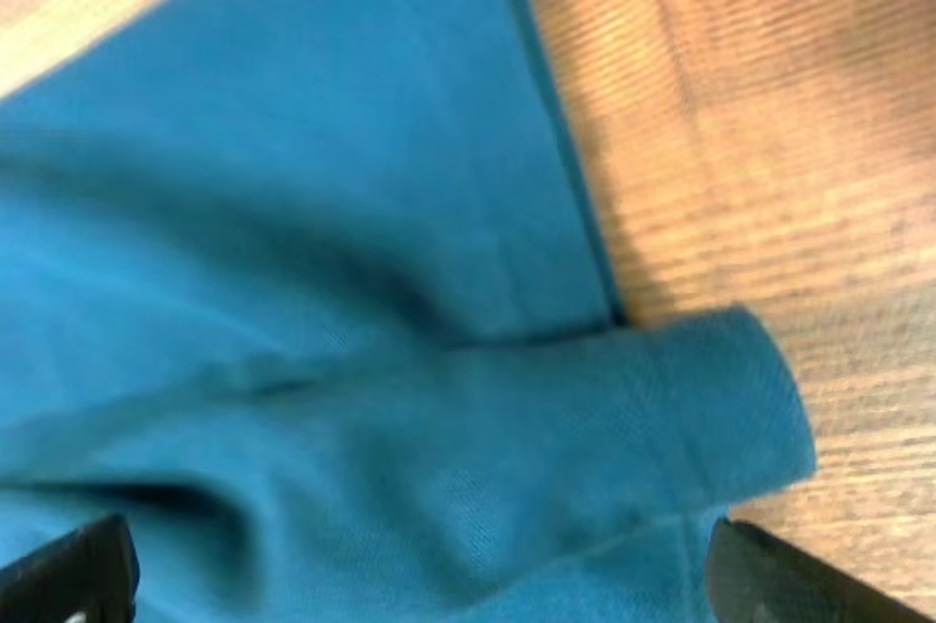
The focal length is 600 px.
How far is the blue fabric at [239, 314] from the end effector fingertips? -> 10.0 centimeters
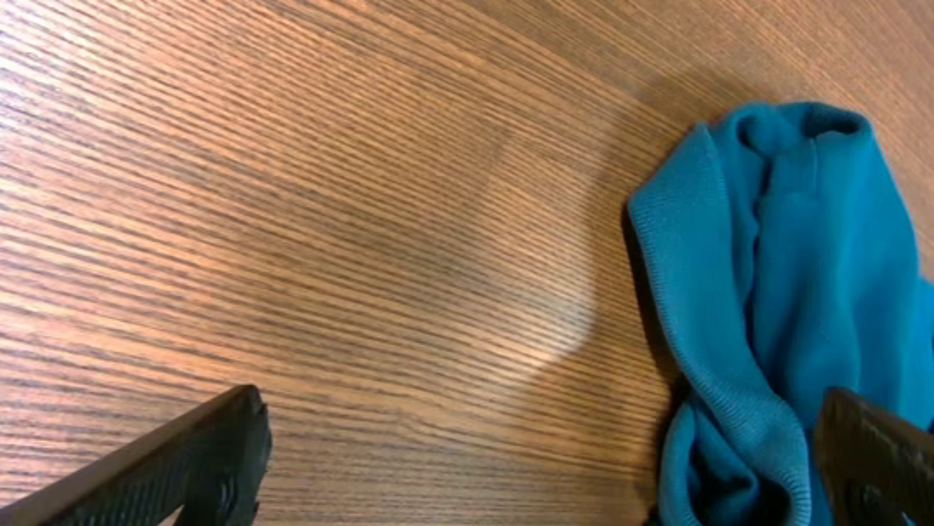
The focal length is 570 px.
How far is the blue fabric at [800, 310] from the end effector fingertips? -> 14.7 centimeters
